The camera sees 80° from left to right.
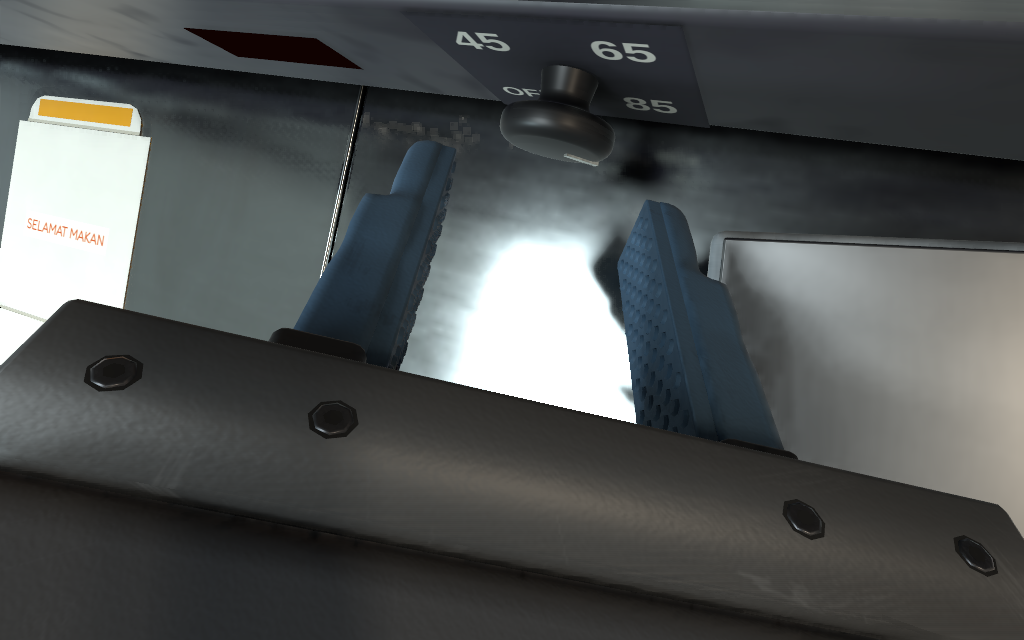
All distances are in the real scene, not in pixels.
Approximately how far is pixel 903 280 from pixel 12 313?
420mm

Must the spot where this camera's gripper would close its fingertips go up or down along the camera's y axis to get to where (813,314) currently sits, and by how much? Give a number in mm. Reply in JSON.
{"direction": "down", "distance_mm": 26}

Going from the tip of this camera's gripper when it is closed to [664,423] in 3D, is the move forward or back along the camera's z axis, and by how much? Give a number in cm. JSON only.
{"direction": "back", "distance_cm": 4.9}

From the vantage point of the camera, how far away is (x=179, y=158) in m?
0.29

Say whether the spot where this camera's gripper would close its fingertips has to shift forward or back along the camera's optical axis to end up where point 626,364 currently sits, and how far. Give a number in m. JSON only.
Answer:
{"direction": "forward", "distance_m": 0.057}

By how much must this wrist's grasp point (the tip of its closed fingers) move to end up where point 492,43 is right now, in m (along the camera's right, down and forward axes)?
(-0.012, -0.044, 0.008)

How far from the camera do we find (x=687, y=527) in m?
0.06

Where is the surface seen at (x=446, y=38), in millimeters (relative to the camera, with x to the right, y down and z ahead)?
(-17, -75, 162)

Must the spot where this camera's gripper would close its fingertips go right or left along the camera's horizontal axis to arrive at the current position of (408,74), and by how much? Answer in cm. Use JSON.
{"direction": "left", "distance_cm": 4.2}

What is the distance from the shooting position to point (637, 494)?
62mm

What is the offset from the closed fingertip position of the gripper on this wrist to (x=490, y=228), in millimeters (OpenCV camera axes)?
(-15, -7, 78)

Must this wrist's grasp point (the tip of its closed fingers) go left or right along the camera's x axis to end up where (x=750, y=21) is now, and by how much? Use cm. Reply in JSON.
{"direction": "right", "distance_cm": 3.9}

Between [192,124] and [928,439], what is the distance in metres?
0.32

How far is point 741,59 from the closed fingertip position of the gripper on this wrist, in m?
0.06

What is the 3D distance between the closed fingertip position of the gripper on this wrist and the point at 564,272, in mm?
68

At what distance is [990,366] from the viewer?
0.15 m

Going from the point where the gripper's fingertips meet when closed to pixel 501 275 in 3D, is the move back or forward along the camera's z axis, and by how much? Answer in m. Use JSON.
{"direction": "forward", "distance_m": 0.076}

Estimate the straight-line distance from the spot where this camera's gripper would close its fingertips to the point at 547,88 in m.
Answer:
0.04

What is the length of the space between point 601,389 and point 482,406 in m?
0.15

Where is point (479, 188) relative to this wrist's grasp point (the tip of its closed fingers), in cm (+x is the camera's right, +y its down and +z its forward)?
(-2.0, -2.2, 8.0)
